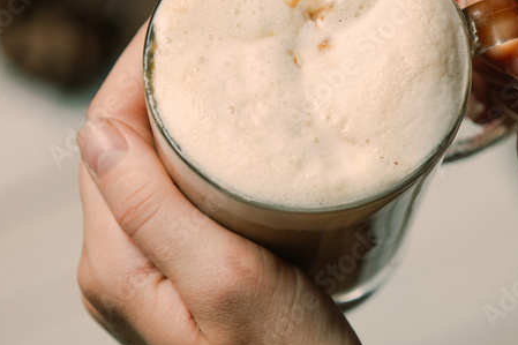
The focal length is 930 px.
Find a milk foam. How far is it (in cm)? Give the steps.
Location: (308, 64)
Edges: (154, 57), (467, 70)
Size in pixels = √((467 - 154)² + (70 - 57)²) = 313 px
Real size ≈ 8.0 cm
Depth = focal length × real size / size in pixels = 930 × 8.0 / 313 = 23.8 cm
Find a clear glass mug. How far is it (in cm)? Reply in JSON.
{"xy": [375, 216], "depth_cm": 25.3}
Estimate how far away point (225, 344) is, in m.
0.260
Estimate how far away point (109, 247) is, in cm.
29.0
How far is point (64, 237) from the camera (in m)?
0.396
